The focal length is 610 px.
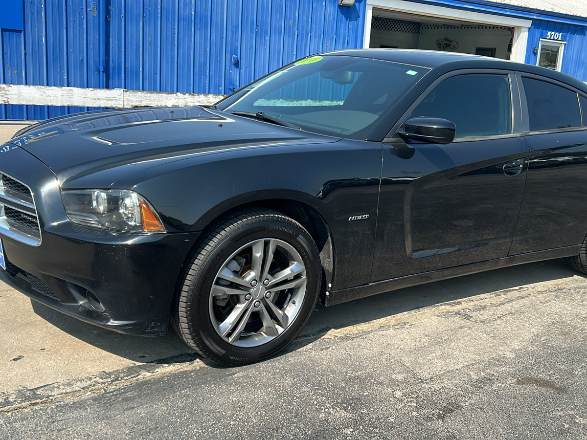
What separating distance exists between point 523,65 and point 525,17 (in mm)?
12923

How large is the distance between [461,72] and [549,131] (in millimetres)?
865

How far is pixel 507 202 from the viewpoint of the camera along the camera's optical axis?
3909mm

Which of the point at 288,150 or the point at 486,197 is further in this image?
the point at 486,197

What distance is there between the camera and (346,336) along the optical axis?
3.56m

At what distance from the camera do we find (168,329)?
2.98 metres

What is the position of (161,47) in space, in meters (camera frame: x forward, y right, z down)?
(11.61, -2.47, -3.24)

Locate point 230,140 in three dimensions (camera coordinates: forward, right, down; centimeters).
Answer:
(319, -32, -41)

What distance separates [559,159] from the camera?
13.6ft

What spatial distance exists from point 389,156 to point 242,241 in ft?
3.30

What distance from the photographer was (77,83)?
1112cm

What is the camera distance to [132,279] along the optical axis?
108 inches

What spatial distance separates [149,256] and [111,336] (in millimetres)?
901

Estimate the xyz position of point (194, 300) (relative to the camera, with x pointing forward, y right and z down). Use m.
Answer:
(2.86, -0.46, 0.37)

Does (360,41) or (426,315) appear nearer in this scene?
(426,315)

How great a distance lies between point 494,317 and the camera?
3985 mm

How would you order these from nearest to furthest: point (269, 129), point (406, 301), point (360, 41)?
1. point (269, 129)
2. point (406, 301)
3. point (360, 41)

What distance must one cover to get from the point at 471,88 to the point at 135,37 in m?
8.77

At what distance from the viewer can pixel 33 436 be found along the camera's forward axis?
98.2 inches

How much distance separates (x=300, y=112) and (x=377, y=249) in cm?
105

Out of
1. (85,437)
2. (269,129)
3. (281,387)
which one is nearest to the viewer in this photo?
(85,437)

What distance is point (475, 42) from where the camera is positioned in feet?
67.9

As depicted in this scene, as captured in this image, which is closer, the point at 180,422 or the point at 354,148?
the point at 180,422
